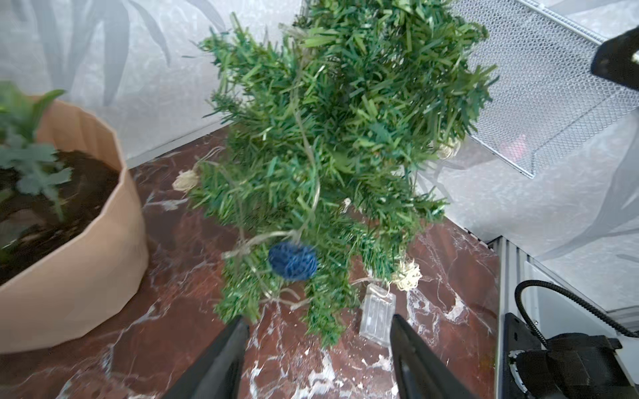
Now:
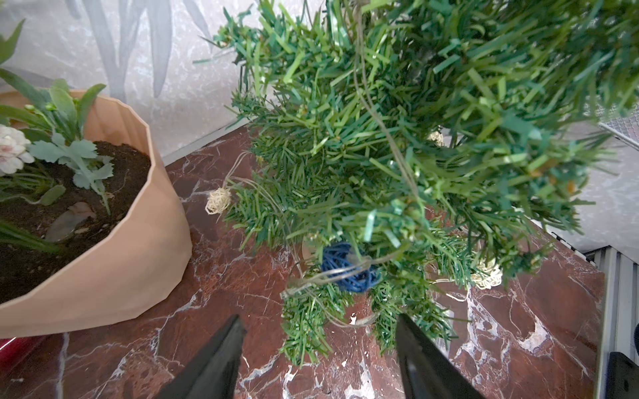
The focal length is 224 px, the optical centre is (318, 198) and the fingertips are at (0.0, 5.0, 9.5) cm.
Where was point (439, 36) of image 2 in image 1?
[353, 74]
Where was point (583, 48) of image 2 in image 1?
[431, 96]
